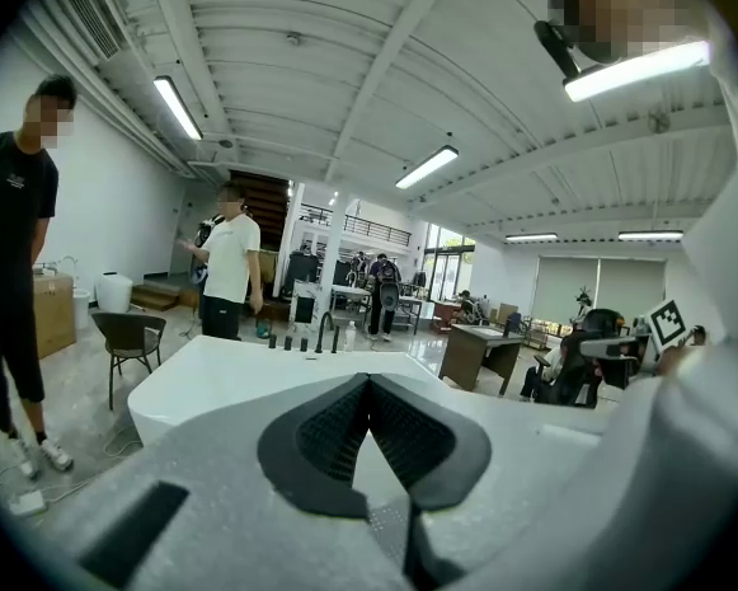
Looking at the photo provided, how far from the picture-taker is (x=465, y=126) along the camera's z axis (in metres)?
1.45

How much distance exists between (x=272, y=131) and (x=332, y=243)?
79.34 inches

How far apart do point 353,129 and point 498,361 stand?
3.19 m

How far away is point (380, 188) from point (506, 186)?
2263 millimetres

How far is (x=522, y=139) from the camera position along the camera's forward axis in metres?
1.33

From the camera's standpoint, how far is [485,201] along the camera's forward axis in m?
3.00

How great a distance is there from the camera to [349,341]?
1268 millimetres

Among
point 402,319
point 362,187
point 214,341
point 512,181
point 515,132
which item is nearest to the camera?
point 214,341

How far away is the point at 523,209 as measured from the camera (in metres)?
2.81

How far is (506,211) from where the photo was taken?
3.15 meters

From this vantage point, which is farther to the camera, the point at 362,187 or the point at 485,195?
the point at 362,187

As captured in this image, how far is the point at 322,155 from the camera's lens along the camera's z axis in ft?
7.03

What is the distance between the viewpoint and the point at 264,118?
162.1cm

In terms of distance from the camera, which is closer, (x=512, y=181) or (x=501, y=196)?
(x=512, y=181)

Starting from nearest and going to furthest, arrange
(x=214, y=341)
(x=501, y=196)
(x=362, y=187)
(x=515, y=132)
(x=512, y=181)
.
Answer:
(x=214, y=341), (x=515, y=132), (x=512, y=181), (x=501, y=196), (x=362, y=187)

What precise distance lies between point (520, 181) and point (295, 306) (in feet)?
12.83

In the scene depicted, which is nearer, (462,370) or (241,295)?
(241,295)

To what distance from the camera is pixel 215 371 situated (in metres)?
0.78

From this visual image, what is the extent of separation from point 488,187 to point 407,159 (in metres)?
1.43

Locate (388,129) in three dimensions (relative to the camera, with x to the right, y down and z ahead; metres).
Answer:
(0.229, -1.927, 1.754)

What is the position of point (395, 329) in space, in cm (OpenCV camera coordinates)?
(58.0, 75.2, 413.5)

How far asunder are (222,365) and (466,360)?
1.94 metres

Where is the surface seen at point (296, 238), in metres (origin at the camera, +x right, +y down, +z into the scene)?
(-1.843, -1.440, 4.538)
